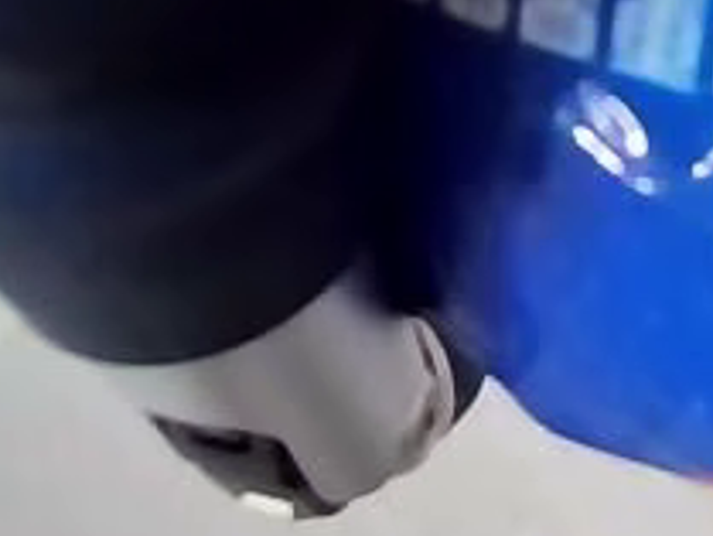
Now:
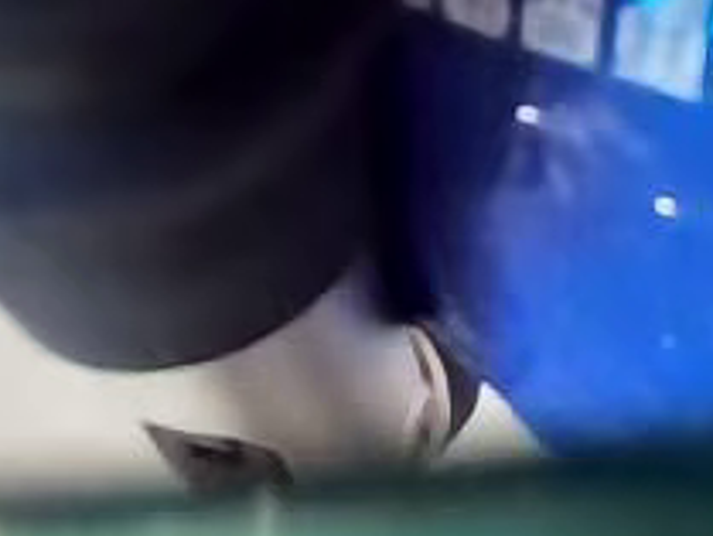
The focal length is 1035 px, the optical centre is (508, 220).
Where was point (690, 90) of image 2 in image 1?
moved
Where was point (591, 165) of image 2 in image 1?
moved
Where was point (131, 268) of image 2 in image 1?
on the gripper
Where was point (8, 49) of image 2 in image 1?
on the gripper
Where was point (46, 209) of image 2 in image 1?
on the gripper
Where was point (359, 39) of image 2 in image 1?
on the gripper
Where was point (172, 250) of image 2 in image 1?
on the gripper
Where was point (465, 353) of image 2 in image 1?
on the gripper
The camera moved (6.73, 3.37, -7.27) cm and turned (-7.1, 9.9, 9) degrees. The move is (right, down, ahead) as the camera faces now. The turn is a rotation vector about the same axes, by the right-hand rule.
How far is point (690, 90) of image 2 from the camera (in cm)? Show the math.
Match in image 1: it moved, so can't triangulate
Depth ≈ 5.5 cm
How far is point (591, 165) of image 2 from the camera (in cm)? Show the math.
Match in image 1: it moved, so can't triangulate
Depth ≈ 6.1 cm
